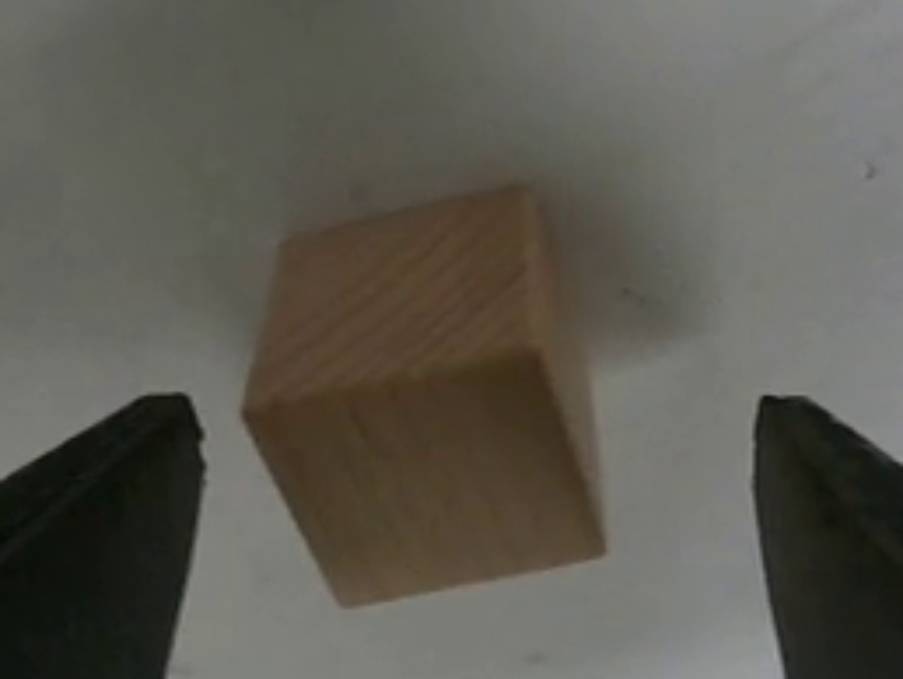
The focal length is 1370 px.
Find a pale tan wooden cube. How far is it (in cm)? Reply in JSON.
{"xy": [421, 421], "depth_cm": 13.2}
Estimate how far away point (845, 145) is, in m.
0.148
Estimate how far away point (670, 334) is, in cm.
16.2
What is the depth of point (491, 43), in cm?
14.0
